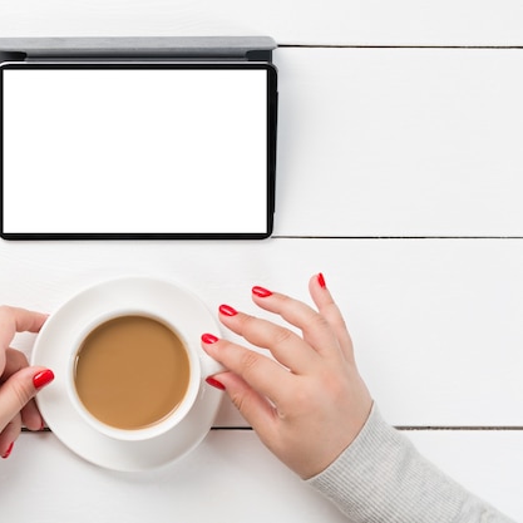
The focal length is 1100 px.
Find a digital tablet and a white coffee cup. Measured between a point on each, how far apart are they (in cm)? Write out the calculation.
Digital tablet: pixel (137, 149), depth ≈ 97.8 cm
White coffee cup: pixel (187, 396), depth ≈ 93.8 cm
Gap across the image ≈ 21.9 cm
Depth gap = 97.8 − 93.8 = 4.0 cm
Straight-line distance = √(gap across the image² + depth gap²) = √(21.9² + 4.0²) = 22.3 cm
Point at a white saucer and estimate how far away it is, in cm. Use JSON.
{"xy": [72, 332], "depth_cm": 96.2}
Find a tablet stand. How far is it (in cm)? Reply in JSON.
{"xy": [137, 49], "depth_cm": 96.9}
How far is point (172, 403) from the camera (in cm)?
95.5
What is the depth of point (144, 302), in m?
0.965
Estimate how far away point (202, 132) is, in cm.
97.6
